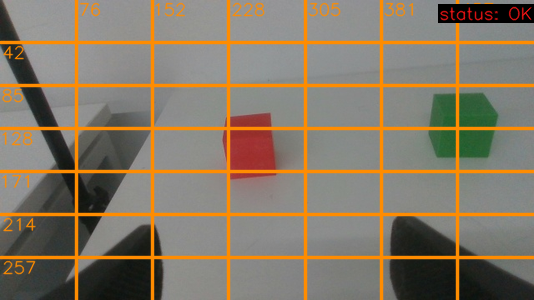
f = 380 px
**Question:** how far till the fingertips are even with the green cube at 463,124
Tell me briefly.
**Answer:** Still 26.8 centimetres.

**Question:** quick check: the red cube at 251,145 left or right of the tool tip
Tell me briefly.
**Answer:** For the red cube at 251,145, it's left.

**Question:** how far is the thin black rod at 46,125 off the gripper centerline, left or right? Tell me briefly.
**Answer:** 25.0 centimetres to the left.

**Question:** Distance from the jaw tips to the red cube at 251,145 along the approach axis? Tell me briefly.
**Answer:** Close to 27.2 centimetres.

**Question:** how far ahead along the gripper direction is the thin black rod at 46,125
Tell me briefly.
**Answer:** 30.7 centimetres forward.

